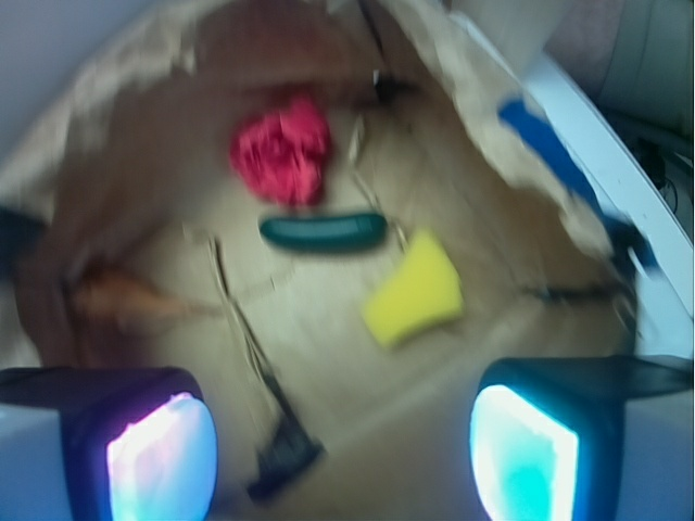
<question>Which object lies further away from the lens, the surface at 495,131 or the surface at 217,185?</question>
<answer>the surface at 217,185</answer>
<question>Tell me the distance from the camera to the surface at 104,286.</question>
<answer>19.9cm</answer>
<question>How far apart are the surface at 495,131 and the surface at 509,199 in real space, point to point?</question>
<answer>9.7cm</answer>
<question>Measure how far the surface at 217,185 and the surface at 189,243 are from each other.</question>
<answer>4.2cm</answer>
